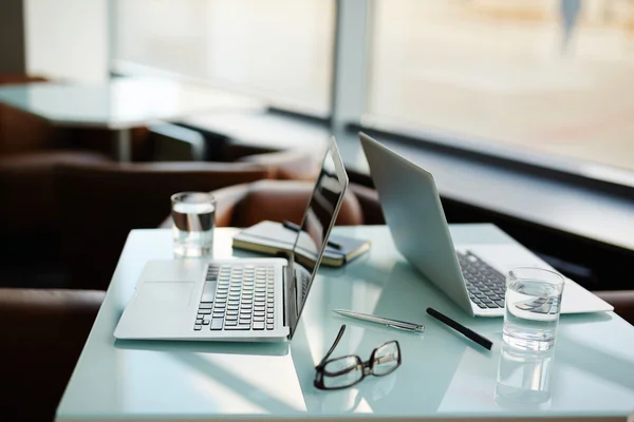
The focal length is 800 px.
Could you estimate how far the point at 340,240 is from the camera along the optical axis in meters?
1.75

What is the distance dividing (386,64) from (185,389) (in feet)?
9.08

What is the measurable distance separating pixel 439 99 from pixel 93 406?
2597 millimetres

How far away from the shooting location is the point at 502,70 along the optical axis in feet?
10.00

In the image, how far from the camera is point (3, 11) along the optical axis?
5.26 metres

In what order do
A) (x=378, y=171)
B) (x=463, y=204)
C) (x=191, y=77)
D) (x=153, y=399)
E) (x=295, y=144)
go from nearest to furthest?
(x=153, y=399)
(x=378, y=171)
(x=463, y=204)
(x=295, y=144)
(x=191, y=77)

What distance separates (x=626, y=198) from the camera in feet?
8.30

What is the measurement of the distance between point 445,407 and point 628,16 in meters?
1.88

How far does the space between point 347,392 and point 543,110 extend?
207 cm

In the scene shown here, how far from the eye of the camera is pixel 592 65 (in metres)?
2.68

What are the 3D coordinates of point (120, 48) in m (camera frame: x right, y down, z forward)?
(-1.47, -1.22, 5.98)

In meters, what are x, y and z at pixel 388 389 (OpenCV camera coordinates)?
(0.10, 0.25, 1.10)

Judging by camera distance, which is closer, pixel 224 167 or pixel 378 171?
pixel 378 171

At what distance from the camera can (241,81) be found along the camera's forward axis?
15.5ft

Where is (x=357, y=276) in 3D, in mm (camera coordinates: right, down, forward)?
(81, 132, 1590)

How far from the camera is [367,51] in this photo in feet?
12.1

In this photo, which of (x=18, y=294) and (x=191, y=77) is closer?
(x=18, y=294)

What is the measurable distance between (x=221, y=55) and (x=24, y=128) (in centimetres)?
129

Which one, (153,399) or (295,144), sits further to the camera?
(295,144)

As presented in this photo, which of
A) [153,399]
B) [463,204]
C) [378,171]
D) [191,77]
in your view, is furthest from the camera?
[191,77]

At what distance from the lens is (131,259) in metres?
1.64

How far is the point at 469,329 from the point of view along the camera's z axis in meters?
1.31

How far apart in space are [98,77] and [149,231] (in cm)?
425
